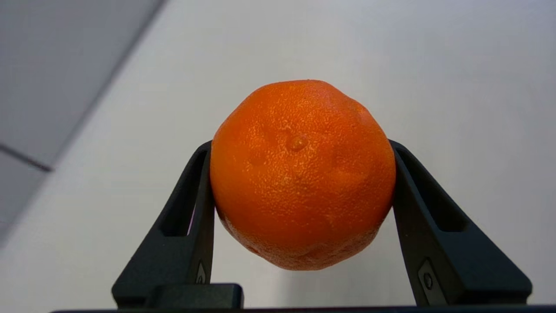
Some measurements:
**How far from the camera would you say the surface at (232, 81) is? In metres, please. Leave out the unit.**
0.344

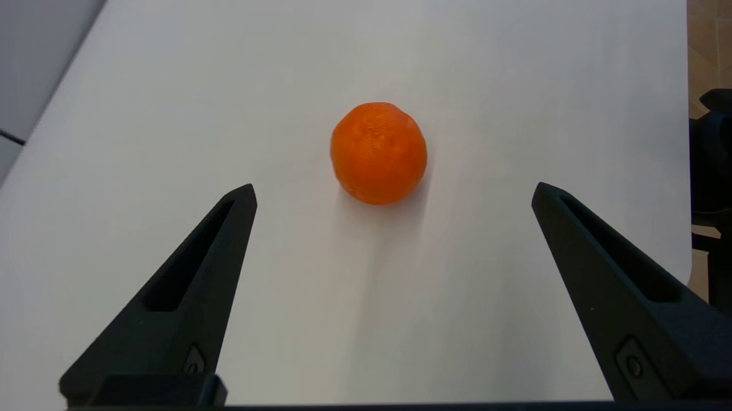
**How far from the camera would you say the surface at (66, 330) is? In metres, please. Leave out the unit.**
0.304

